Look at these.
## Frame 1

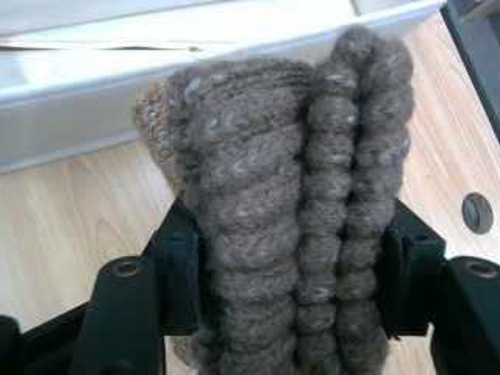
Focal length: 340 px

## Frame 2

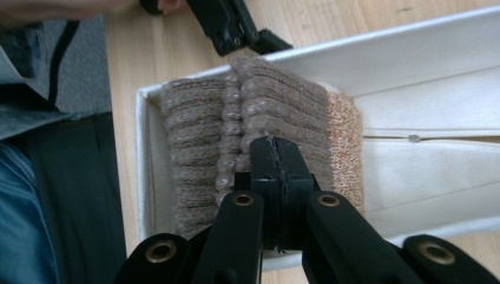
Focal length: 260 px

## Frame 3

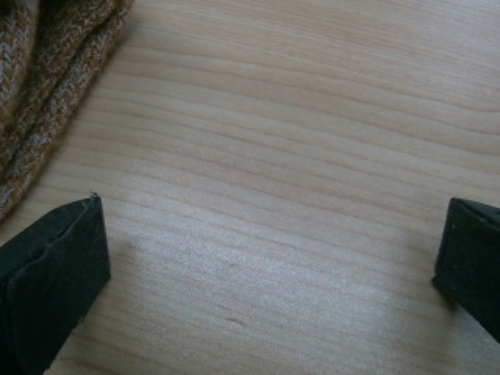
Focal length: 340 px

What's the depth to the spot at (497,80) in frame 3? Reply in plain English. It's 13.1 cm away.
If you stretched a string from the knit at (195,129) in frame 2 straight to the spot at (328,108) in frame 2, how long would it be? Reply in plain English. 9.4 cm or so.
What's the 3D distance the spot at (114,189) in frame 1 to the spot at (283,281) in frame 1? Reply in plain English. About 23.3 cm apart.
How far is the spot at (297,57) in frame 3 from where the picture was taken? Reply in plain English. The camera is 13.4 cm from the spot at (297,57) in frame 3.
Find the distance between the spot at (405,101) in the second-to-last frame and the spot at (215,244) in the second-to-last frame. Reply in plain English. Somewhere around 22.6 cm.
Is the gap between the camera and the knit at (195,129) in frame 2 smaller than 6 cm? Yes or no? no
